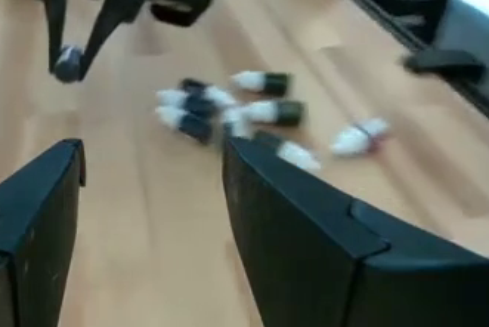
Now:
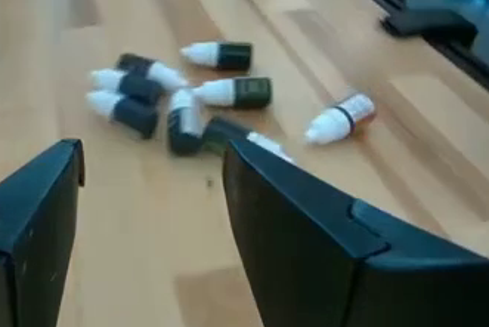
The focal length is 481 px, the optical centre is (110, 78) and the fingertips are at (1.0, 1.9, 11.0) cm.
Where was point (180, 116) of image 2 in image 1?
[231, 128]
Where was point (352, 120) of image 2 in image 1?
[371, 138]
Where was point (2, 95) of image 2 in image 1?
[86, 106]
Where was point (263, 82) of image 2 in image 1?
[299, 104]
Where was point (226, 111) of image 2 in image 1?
[268, 126]
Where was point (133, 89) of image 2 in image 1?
[192, 106]
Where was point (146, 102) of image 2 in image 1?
[203, 117]
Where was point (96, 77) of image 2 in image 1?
[162, 96]
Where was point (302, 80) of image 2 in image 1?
[331, 105]
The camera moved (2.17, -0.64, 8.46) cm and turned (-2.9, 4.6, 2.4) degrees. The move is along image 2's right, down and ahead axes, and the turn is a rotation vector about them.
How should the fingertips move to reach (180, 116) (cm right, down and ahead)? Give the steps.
Same point in image 1: (231, 128)
Lens distortion: small
Corrected for the turn = (231, 128) rotated by (2.9, -4.6, -2.4) degrees = (192, 99)
Disparity in y = 99 − 116 = -17 px
Pixels from centre = 99 − 78 = 21 px
Depth = (focal length × move down − pixels from centre × move ahead) / disparity = (481 × (-0.64) − 21 × 8.46) / (-17) = (-307.84 − 177.66) / (-17) = -485.5 / (-17) = 28.6 cm
Right of the camera = (x − centre x) × depth / focal length = (180 − 110) × 28.6 / 481 = 4.2 cm
Down from the camera = (y − centre y) × depth / focal length = (116 − 78) × 28.6 / 481 = 2.3 cm
From the fingertips = (right, down, depth) − fingertips = (4.2, 2.3, 28.6) − (1.0, 1.9, 11.0) = (3.2, 0.4, 17.6) cm
Between the fingers? no
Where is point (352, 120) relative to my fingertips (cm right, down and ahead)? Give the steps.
Same point in image 1: (371, 138)
Lens distortion: small
Corrected for the turn = (371, 138) rotated by (2.9, -4.6, -2.4) degrees = (324, 102)
Disparity in x = 324 − 352 = -28 px
Pixels from centre = 324 − 110 = 214 px
Depth = (focal length × move right − pixels from centre × move ahead) / disparity = (481 × 2.17 − 214 × 8.46) / (-28) = (1043.77 − 1810.44) / (-28) = -766.67 / (-28) = 27.4 cm
Right of the camera = (x − centre x) × depth / focal length = (352 − 110) × 27.4 / 481 = 13.8 cm
Down from the camera = (y − centre y) × depth / focal length = (120 − 78) × 27.4 / 481 = 2.4 cm
From the fingertips = (right, down, depth) − fingertips = (13.8, 2.4, 27.4) − (1.0, 1.9, 11.0) = (12.8, 0.5, 16.4) cm
Between the fingers? no
